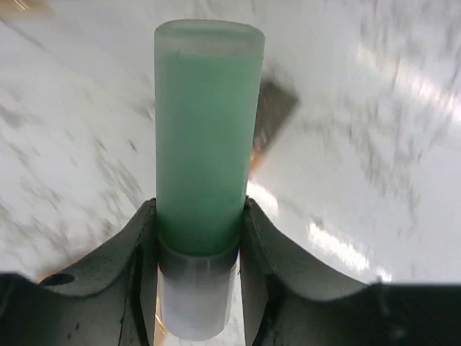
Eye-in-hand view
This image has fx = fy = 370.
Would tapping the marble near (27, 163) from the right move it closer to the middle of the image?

no

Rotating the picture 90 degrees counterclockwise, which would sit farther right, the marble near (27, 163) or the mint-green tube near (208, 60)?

the marble

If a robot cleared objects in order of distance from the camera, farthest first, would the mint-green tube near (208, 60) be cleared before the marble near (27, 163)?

no

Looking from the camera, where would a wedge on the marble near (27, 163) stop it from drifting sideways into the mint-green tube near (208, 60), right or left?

right

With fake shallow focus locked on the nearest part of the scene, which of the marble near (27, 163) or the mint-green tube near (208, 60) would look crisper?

the mint-green tube

